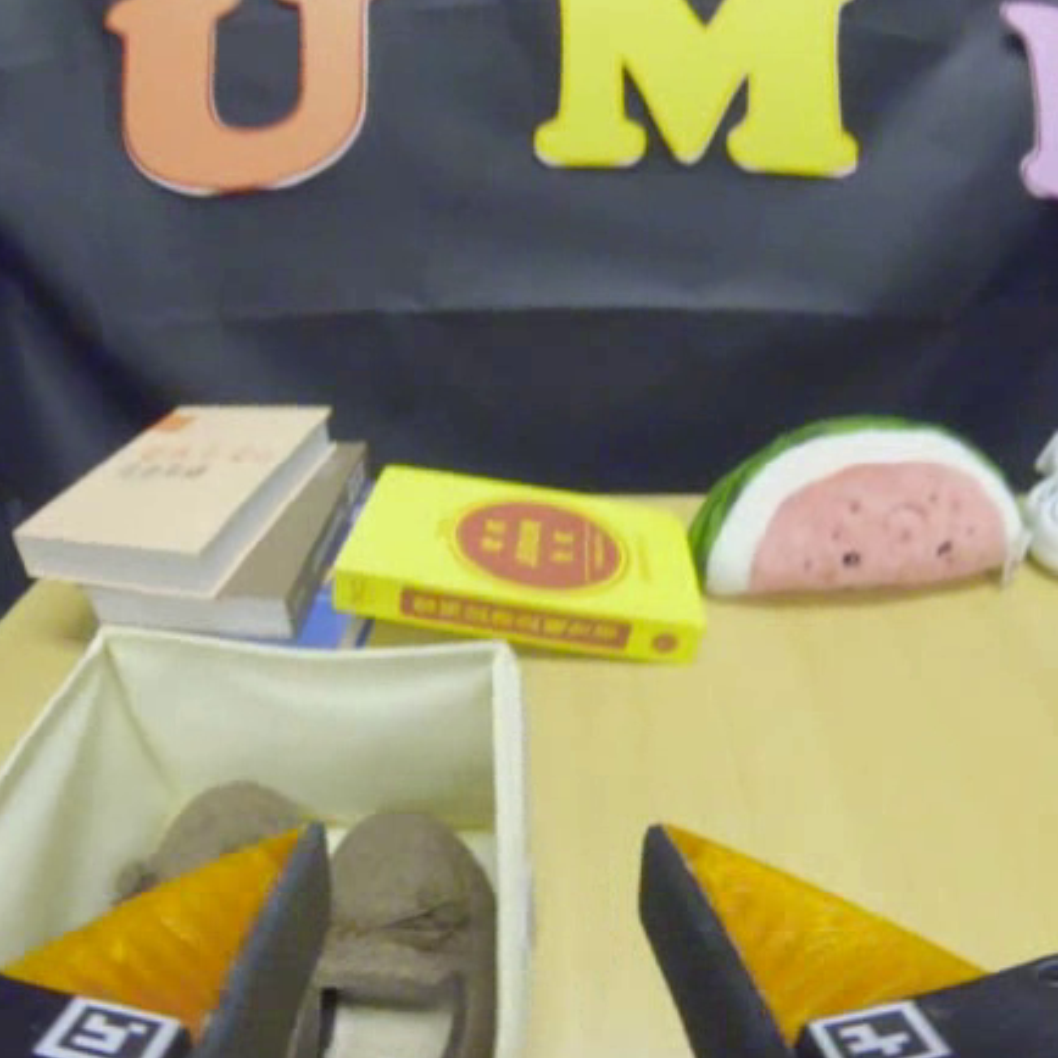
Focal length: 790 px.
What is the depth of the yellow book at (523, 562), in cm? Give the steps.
Physical span: about 25.7 cm
Edge pixels: (350, 535), (697, 591)
Apparent span = sqrt((697 - 350)^2 + (591 - 535)^2) = 351 px
Distance from the camera = focal length * physical span / apparent span = 790 * 25.7 / 351 = 57.8 cm
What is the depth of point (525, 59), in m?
0.72
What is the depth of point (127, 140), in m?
0.76
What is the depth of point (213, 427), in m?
0.69
